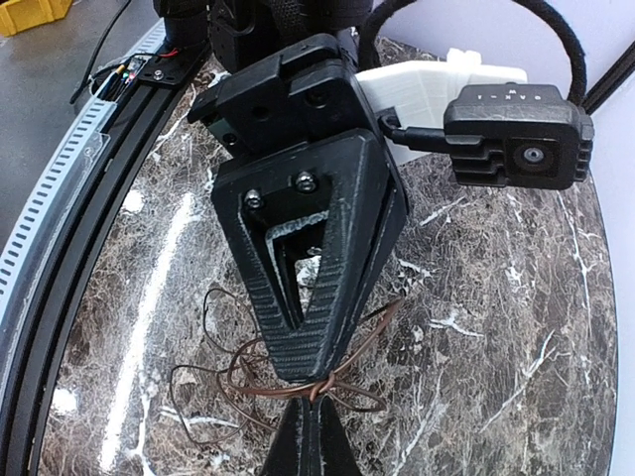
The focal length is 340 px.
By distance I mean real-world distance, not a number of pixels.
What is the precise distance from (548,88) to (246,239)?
4.61 inches

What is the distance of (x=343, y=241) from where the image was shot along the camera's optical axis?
0.10 m

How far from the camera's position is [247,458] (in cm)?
24.9

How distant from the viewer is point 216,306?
0.30m

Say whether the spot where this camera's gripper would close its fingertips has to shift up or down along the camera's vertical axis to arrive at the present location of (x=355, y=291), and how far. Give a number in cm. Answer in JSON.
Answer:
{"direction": "up", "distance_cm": 3.5}

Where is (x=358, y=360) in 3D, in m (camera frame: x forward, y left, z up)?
(0.301, -0.047, -0.113)

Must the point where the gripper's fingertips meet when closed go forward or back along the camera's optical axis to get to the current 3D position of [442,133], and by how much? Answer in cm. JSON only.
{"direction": "forward", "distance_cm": 2.3}

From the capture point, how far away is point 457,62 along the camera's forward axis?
4.15 inches

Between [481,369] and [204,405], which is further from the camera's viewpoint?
[481,369]

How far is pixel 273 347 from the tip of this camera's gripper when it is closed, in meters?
0.02

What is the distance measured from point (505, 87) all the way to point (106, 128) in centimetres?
41.7

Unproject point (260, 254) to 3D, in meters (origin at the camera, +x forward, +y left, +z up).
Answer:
(0.114, 0.016, -0.005)

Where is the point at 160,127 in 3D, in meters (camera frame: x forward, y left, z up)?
(0.367, 0.178, 0.133)

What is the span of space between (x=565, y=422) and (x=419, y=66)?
17.66 inches

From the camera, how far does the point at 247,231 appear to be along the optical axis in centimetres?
11.6

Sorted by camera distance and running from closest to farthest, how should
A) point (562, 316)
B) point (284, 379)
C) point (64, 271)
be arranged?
point (284, 379) < point (64, 271) < point (562, 316)

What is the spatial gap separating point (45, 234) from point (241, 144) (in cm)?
30.3

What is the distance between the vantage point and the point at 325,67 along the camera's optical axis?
10.0 centimetres

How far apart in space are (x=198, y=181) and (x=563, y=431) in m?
0.53

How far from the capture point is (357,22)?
14.9cm

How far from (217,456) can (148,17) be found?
0.63 metres

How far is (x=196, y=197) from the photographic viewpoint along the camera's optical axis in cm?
33.9

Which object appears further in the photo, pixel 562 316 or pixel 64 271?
pixel 562 316

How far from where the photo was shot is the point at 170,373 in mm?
267

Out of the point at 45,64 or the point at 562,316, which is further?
the point at 45,64

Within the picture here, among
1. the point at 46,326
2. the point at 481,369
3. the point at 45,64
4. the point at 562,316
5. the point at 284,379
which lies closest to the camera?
the point at 284,379

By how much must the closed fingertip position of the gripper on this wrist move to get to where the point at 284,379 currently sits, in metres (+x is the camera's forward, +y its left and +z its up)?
(0.000, 0.008, 0.011)
